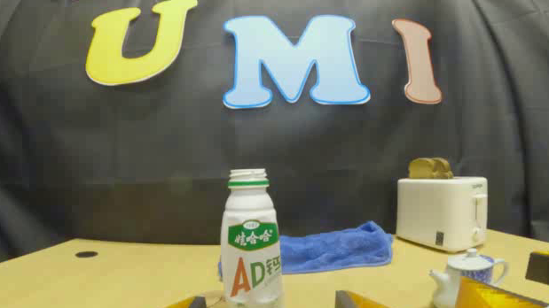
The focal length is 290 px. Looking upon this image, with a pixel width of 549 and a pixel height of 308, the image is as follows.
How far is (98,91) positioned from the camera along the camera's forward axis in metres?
0.67

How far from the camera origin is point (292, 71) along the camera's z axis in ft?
2.29

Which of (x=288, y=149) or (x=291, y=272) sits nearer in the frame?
(x=291, y=272)

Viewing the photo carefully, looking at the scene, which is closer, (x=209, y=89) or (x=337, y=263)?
(x=337, y=263)

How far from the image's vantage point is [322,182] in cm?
70.3

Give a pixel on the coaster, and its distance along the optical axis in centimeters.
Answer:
(217,305), 33.8 centimeters

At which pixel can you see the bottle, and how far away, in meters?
[252,260], 0.243 meters

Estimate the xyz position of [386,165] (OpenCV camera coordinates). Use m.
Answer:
(0.297, 0.032, 0.724)

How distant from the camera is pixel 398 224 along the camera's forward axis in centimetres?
68.7

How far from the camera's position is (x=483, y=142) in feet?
2.46

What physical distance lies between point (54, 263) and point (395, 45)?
1.10 meters

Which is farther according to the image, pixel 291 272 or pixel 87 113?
pixel 87 113

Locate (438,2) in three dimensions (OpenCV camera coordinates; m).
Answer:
(0.610, -0.663, 0.789)

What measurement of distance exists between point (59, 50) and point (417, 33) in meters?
1.14

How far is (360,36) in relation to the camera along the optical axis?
73.9 centimetres

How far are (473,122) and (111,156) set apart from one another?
1.07 meters

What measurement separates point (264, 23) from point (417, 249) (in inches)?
29.52

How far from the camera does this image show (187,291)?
0.39 meters

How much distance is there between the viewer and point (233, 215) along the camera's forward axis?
24.9 cm
